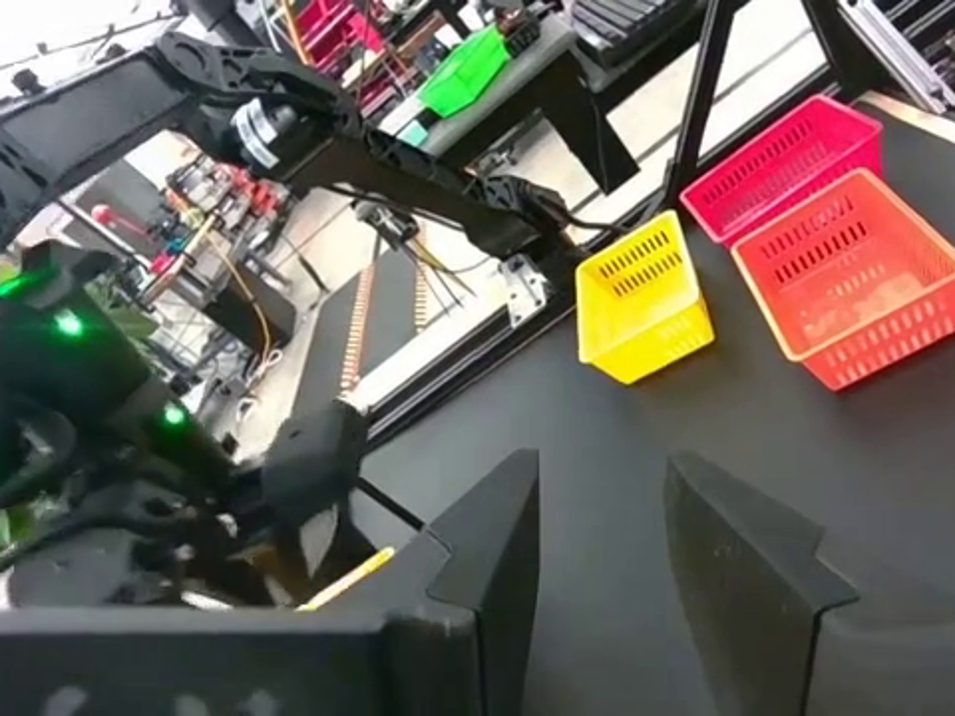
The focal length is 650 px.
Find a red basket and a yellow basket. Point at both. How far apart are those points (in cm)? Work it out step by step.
Red basket: pixel (820, 142), depth ≈ 58.9 cm
Yellow basket: pixel (639, 271), depth ≈ 64.0 cm
Offset across the image ≈ 19.5 cm
Depth offset = 64.0 - 58.9 = 5.1 cm
Total distance = sqrt(offset across the image^2 + depth offset^2) = sqrt(19.5^2 + 5.1^2) = 20.2 cm
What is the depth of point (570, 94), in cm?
98.4
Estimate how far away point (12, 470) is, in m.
0.27
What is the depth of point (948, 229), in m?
0.46
